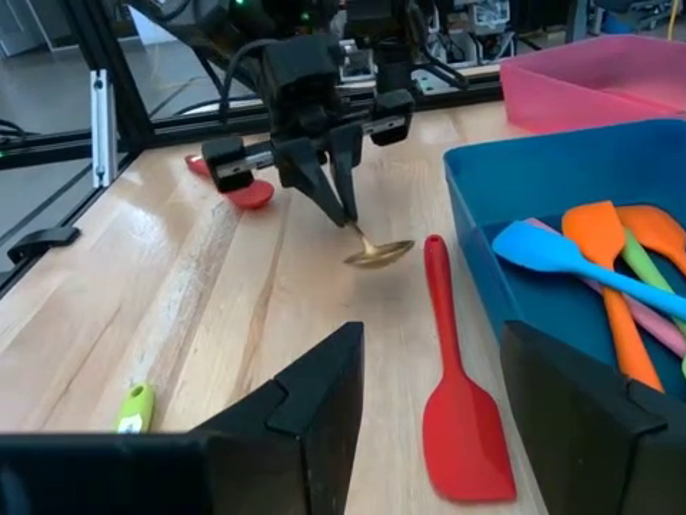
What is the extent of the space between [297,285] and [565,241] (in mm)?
194

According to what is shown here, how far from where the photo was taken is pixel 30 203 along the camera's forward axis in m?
2.913

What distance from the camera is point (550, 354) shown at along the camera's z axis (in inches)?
3.21

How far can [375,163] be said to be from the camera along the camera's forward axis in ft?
1.670

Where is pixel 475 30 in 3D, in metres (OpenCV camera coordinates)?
(0.595, -1.016, 2.035)

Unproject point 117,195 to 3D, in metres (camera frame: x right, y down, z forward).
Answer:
(-0.252, -0.070, 0.550)

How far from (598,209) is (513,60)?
0.275 metres

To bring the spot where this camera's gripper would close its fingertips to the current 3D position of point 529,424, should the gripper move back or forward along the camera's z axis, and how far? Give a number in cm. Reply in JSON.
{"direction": "back", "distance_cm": 2.1}

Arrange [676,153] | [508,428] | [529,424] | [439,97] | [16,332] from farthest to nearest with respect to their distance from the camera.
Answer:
[439,97]
[16,332]
[676,153]
[508,428]
[529,424]

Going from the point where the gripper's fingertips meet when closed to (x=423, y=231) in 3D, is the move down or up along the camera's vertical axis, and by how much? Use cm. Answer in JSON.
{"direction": "up", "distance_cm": 4.2}

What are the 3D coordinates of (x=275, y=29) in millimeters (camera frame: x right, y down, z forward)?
(-57, -196, 407)

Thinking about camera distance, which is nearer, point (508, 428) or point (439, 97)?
point (508, 428)

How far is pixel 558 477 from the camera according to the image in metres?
0.076

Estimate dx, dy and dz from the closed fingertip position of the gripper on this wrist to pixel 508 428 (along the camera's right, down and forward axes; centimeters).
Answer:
(6.1, 6.5, 11.6)

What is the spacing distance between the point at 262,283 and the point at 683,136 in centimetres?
33.4

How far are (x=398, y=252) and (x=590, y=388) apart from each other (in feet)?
0.840

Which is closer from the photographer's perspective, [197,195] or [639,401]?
[639,401]

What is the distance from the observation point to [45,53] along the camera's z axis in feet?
18.468

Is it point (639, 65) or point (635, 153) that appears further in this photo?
point (639, 65)

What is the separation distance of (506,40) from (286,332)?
2.192 m

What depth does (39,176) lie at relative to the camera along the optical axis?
3.287 m

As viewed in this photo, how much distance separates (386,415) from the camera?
0.800ft

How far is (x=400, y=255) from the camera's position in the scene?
1.061 ft

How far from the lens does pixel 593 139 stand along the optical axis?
13.31 inches

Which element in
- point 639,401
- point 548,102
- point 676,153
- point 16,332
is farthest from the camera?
point 548,102

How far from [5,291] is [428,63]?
1.790 feet

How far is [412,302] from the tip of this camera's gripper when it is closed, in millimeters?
207
